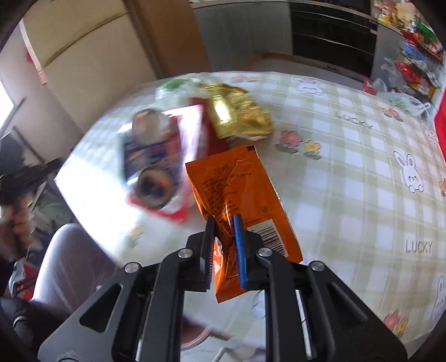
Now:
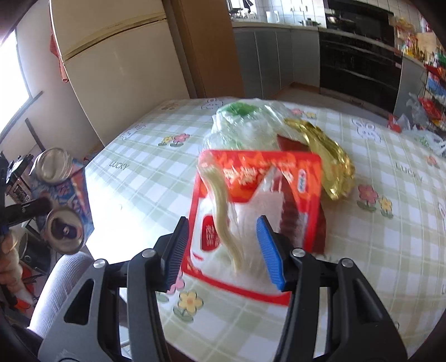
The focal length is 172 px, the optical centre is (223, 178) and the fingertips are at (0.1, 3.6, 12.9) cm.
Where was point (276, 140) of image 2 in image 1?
[189, 101]
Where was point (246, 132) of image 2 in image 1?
[171, 101]
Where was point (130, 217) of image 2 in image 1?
[102, 180]
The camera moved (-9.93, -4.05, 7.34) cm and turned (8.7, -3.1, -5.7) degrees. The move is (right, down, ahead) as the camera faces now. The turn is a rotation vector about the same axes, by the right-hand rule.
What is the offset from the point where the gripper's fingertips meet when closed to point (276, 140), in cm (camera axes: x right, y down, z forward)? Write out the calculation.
Same point in image 1: (189, 101)
Lens distortion: small
Without the rotation = (189, 101) rotated by (-8.7, 3.1, 5.7) degrees = (206, 129)
Shift in x = 206 - 276 = -70 px
Pixels from centre = 206 - 223 = -17 px
Depth = (focal length * move right - pixels from centre * move ahead) / shift = (172 * (-9.93) - (-17) * 7.34) / (-70) = (-1707.96 - (-124.78)) / (-70) = -1583.18 / (-70) = 22.6 cm
Right of the camera: about 7.4 cm
Down from the camera: about -5.3 cm
Offset = (right, down, depth) - fingertips = (7.4, -5.3, 22.6) - (0.1, 3.6, 12.9) = (7.3, -8.9, 9.7) cm
Would the fingertips close on that exact spot? no
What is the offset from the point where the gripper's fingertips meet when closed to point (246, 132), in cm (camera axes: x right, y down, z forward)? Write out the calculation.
Same point in image 1: (171, 101)
Lens distortion: too large to triangulate
Depth by eye: about 23.8 cm
Right of the camera: about 3.3 cm
Down from the camera: about -6.6 cm
Offset = (right, down, depth) - fingertips = (3.3, -6.6, 23.8) - (0.1, 3.6, 12.9) = (3.2, -10.2, 10.9) cm
Would the fingertips close on that exact spot? no
